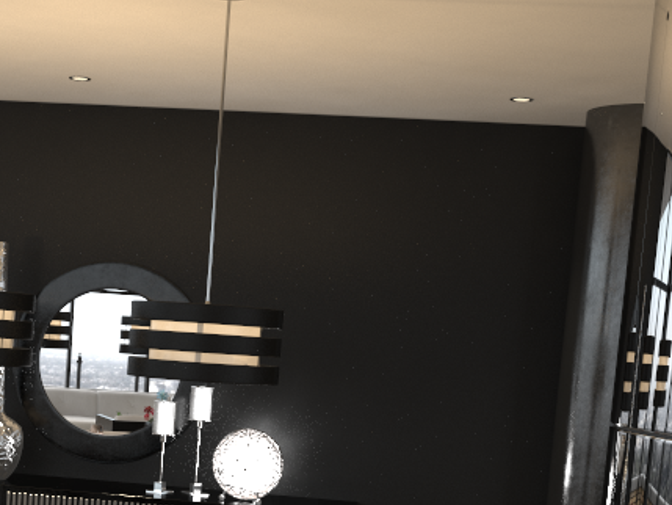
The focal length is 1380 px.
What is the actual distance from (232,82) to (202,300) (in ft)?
4.13

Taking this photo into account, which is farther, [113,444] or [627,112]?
[113,444]

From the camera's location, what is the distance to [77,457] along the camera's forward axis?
7.25 meters

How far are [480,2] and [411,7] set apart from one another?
0.25m

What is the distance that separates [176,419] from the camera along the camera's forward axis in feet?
23.8

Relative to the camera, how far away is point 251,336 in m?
4.79

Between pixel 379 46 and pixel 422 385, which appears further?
pixel 422 385

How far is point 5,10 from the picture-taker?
5.36m

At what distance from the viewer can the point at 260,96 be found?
6.94 m

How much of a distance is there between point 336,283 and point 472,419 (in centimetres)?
99

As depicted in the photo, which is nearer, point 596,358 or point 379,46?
point 379,46

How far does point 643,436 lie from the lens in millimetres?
1764

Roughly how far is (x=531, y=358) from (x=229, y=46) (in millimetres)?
2445

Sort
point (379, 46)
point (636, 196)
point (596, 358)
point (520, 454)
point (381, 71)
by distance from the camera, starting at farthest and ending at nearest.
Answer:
point (520, 454), point (596, 358), point (381, 71), point (379, 46), point (636, 196)

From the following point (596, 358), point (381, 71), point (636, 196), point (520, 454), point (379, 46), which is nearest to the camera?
point (636, 196)

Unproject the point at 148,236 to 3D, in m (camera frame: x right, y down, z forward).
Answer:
(-0.99, -0.09, 7.35)

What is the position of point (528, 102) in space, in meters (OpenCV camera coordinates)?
(0.87, -0.66, 6.76)

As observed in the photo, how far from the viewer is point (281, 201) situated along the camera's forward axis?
7.34 metres

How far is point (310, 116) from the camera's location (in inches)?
290

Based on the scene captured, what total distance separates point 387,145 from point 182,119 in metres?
1.07

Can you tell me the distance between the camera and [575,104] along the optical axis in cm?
675

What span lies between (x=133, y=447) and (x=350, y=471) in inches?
45.3

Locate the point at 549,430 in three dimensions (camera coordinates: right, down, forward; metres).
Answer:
(1.09, 0.91, 7.23)
